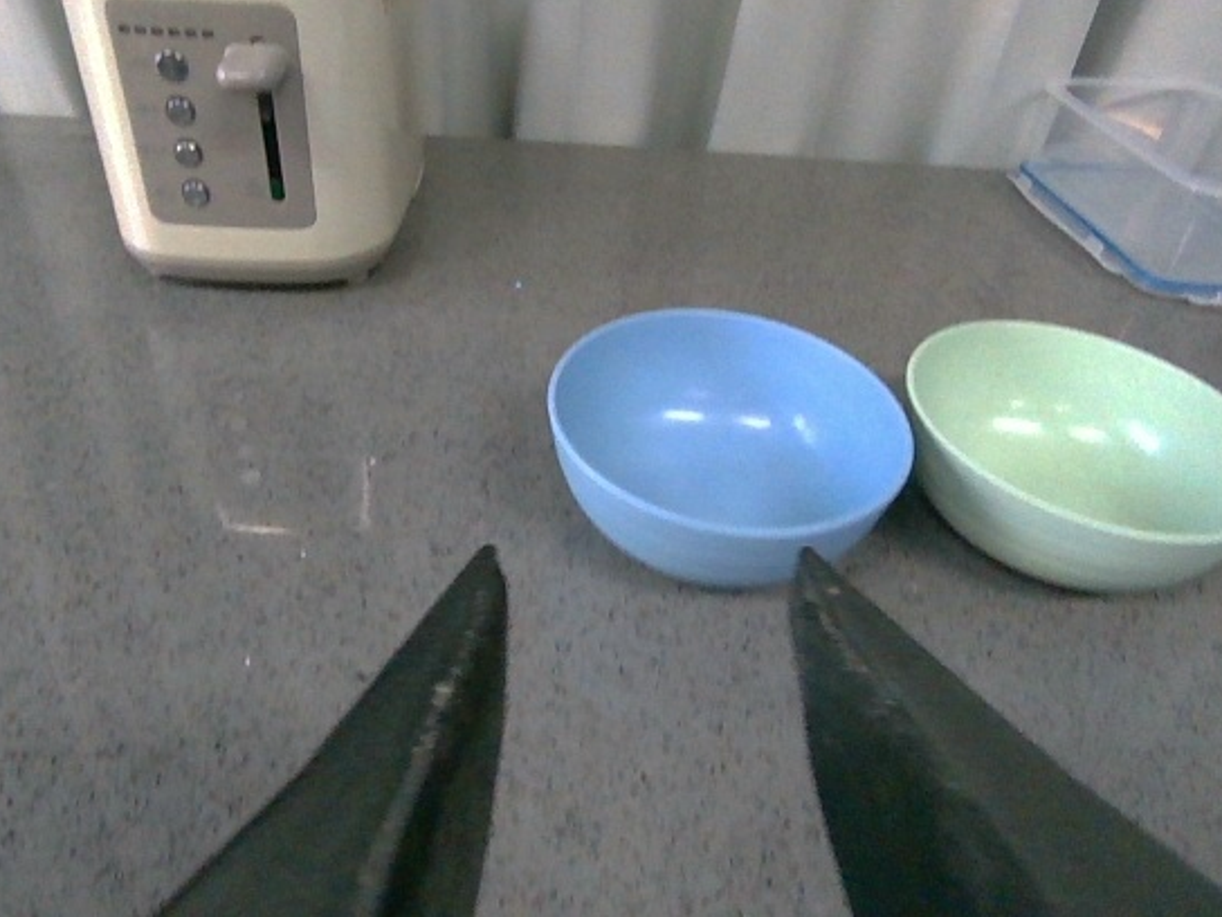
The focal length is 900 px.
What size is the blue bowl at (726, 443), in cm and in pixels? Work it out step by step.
True size: about 12.8 cm
Edge pixels: (555, 448), (910, 448)
Apparent size = 910 - 555 = 355 px
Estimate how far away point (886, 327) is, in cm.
50.2
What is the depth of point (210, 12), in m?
0.398
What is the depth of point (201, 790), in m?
0.260
